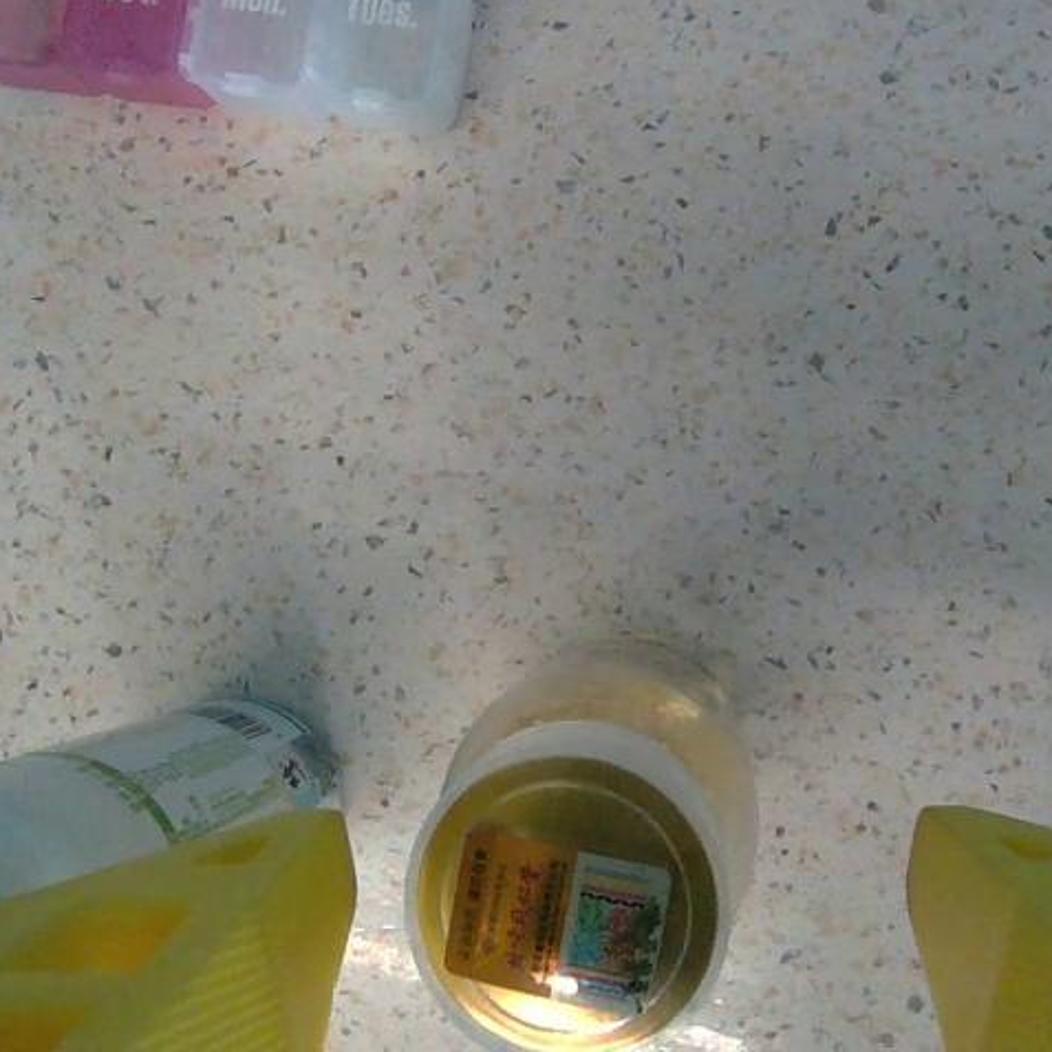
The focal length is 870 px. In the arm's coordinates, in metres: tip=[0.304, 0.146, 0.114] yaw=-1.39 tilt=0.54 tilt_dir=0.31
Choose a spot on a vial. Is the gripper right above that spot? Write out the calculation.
Vial: pixel (581, 876)
Where the gripper would land: (634, 830)
Offset right in the image ≈ -0.006 m
Offset up in the image ≈ -0.006 m
Image right, in the arm's axes = (cos(yaw), sin(yaw)) = (cos(-1.39), sin(-1.39)) = (0.180, -0.984)
Image up, in the arm's axes = (-sin(yaw), cos(yaw)) = (0.984, 0.180)
Move = offset right × image right + offset up × image up = -0.006 × (0.180, -0.984) + (-0.006) × (0.984, 0.180) = (-0.007, 0.005) m
Target = tip + move = (0.304, 0.146) + (-0.007, 0.005) = (0.297, 0.151) m
Length of the move = √((-0.007)² + 0.005²) = 0.009 m
Lined up (within 0.02 m)? 0.009 < 0.02, so yes
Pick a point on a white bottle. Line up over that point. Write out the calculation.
White bottle: pixel (109, 799)
Where the gripper would land: (634, 830)
Offset right in the image ≈ -0.085 m
Offset up in the image ≈ -0.004 m
Image right, in the arm's axes = (cos(yaw), sin(yaw)) = (cos(-1.39), sin(-1.39)) = (0.180, -0.984)
Image up, in the arm's axes = (-sin(yaw), cos(yaw)) = (0.984, 0.180)
Move = offset right × image right + offset up × image up = -0.085 × (0.180, -0.984) + (-0.004) × (0.984, 0.180) = (-0.019, 0.083) m
Target = tip + move = (0.304, 0.146) + (-0.019, 0.083) = (0.285, 0.229) m
Length of the move = √((-0.019)² + 0.083²) = 0.085 m
Lined up already (within 0.02 m)? 0.085 ≥ 0.02, so no
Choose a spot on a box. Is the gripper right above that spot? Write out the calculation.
Box: pixel (239, 49)
Where the gripper would land: (634, 830)
Offset right in the image ≈ -0.090 m
Offset up in the image ≈ 0.149 m
Image right, in the arm's axes = (cos(yaw), sin(yaw)) = (cos(-1.39), sin(-1.39)) = (0.180, -0.984)
Image up, in the arm's axes = (-sin(yaw), cos(yaw)) = (0.984, 0.180)
Move = offset right × image right + offset up × image up = -0.090 × (0.180, -0.984) + 0.149 × (0.984, 0.180) = (0.130, 0.115) m
Target = tip + move = (0.304, 0.146) + (0.130, 0.115) = (0.434, 0.261) m
Length of the move = √(0.130² + 0.115²) = 0.174 m
Lined up (within 0.02 m)? 0.174 ≥ 0.02, so no
